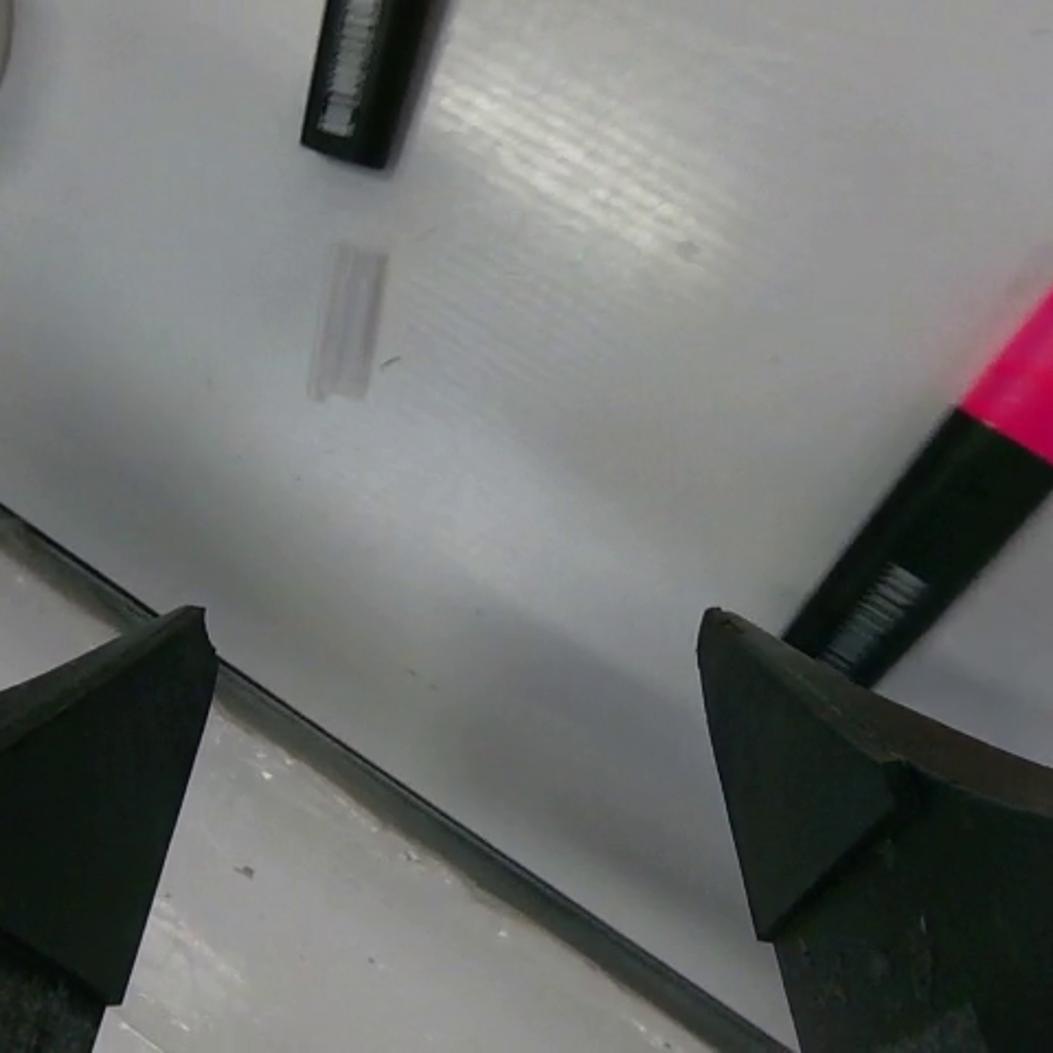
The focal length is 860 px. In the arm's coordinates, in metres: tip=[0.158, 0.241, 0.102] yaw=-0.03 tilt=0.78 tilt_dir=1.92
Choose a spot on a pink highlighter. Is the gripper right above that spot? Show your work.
Pink highlighter: at (1034, 411)
Where the gripper would land: (575, 545)
Gap right in the image ≈ 0.100 m
Gap up in the image ≈ 0.037 m
Image right, in the arm's axes = (cos(yaw), sin(yaw)) = (cos(-0.03), sin(-0.03)) = (1.000, -0.030)
Image up, in the arm's axes = (-sin(yaw), cos(yaw)) = (0.030, 1.000)
Move = gap right × image right + gap up × image up = 0.100 × (1.000, -0.030) + 0.037 × (0.030, 1.000) = (0.101, 0.034) m
New position = tip + move = (0.158, 0.241) + (0.101, 0.034) = (0.259, 0.275) m
Distance to move = √(0.101² + 0.034²) = 0.107 m
Lined up (within 0.02 m)? 0.107 ≥ 0.02, so no
